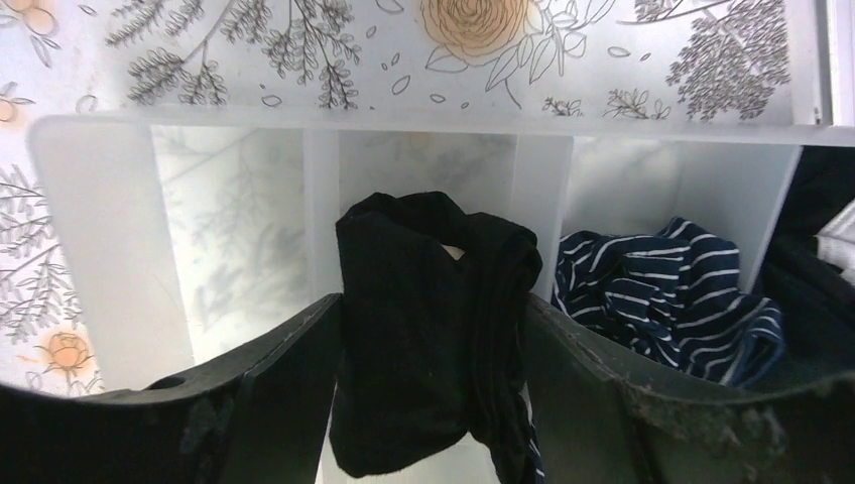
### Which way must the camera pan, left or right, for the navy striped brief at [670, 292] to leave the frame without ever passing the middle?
left

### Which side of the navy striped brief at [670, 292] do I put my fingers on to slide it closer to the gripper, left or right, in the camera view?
right

